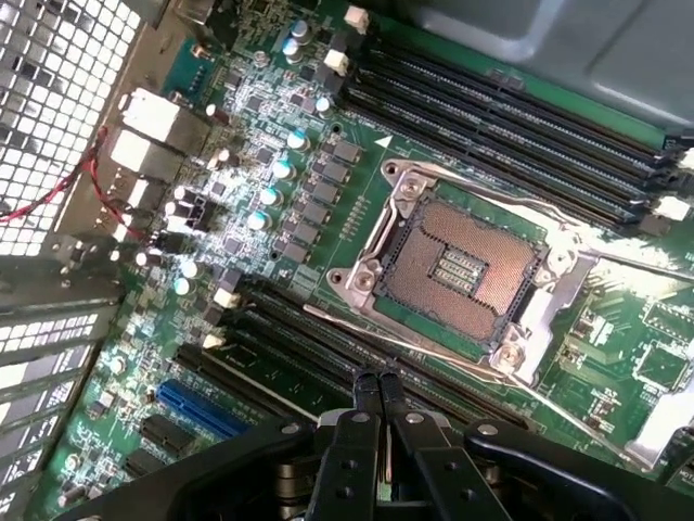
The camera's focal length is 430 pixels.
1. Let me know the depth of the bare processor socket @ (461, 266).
18.9 cm or so.
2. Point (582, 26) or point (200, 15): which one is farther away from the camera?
Point (200, 15), I'd say.
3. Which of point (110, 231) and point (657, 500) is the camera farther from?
Point (110, 231) is more distant.
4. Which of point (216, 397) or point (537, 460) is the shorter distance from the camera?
That's point (537, 460).
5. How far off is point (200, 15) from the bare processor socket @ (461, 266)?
About 16.0 cm, straight-line.
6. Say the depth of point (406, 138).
Approximately 19.4 cm.
